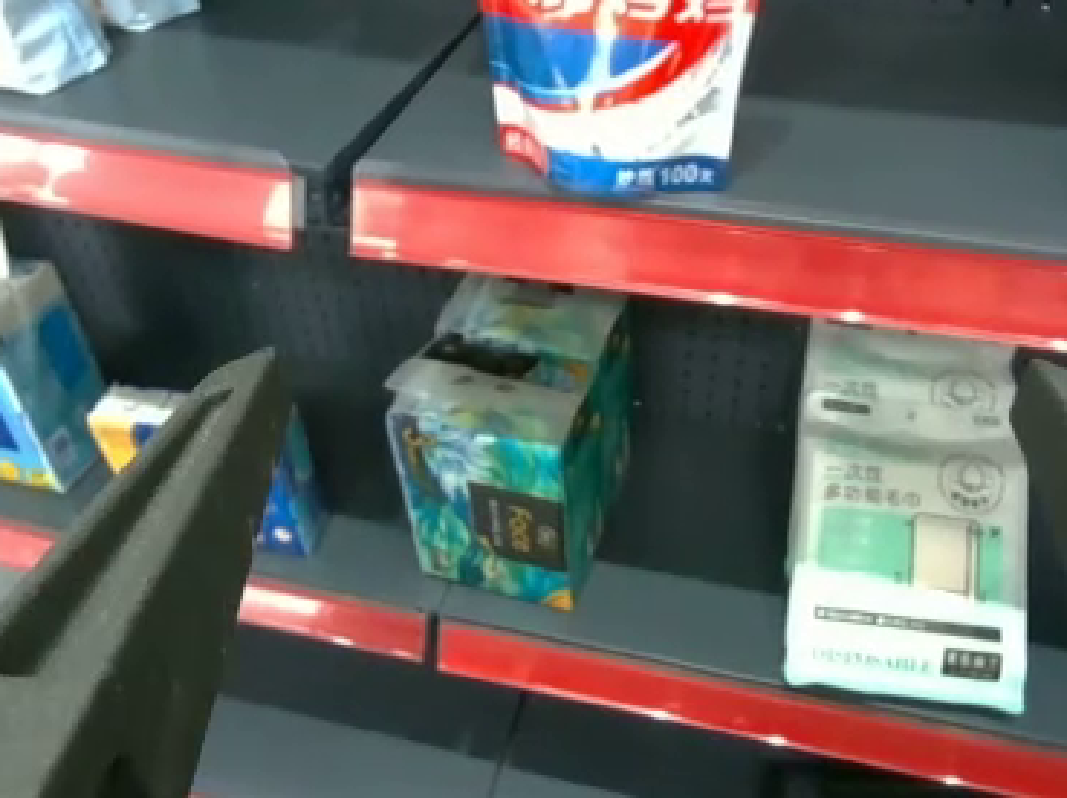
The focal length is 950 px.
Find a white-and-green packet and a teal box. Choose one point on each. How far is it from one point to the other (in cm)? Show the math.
White-and-green packet: pixel (906, 521), depth ~ 69.8 cm
Teal box: pixel (504, 446), depth ~ 63.0 cm
Offset in the image plane ~ 29.5 cm
Depth offset = 69.8 - 63.0 = 6.8 cm
Straight-line distance = sqrt(offset in the image plane**2 + depth offset**2) = sqrt(29.5**2 + 6.8**2) = 30.3 cm
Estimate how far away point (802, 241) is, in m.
0.447
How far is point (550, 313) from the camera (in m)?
0.701
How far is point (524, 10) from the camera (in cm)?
44.3
